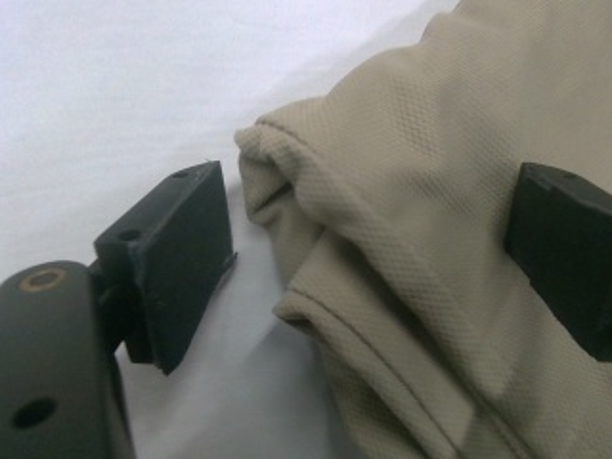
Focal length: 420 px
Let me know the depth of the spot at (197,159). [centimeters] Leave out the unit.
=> 10.8
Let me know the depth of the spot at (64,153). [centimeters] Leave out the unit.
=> 10.5
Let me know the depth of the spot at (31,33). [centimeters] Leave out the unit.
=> 11.0
